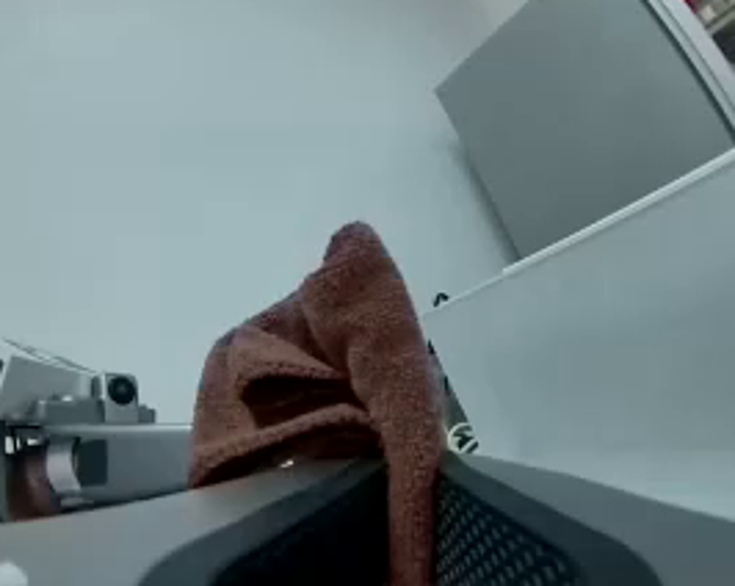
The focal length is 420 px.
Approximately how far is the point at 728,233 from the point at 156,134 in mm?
949

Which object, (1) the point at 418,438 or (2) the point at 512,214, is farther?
(2) the point at 512,214

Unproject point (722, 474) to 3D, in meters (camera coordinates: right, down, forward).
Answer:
(0.227, 0.127, 0.208)

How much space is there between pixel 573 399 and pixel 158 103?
950 millimetres

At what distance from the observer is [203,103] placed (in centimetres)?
86.2

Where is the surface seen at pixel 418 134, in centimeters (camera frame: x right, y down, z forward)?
(13.2, -42.6, 105.9)

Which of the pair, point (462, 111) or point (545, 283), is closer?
point (545, 283)

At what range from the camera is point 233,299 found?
77.5cm

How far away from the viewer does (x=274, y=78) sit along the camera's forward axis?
3.110ft

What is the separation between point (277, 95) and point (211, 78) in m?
0.161

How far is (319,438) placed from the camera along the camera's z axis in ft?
0.351

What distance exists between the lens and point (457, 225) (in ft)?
3.324

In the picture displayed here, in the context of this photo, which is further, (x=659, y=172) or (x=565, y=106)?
(x=565, y=106)

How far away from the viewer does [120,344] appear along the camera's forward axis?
0.684m

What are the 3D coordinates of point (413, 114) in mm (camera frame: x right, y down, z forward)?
(118, -489, 1073)

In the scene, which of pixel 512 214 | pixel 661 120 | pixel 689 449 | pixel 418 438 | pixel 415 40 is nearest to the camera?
pixel 418 438

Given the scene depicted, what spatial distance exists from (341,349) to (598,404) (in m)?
0.264

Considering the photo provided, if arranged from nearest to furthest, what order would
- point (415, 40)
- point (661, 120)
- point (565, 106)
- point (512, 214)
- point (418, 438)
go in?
point (418, 438) → point (661, 120) → point (565, 106) → point (512, 214) → point (415, 40)

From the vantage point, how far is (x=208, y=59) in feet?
2.943

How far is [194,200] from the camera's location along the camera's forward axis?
80.0 cm

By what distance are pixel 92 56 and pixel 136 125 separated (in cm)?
23.4

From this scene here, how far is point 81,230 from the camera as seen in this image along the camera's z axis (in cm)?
70.6

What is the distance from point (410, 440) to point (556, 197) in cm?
83.0
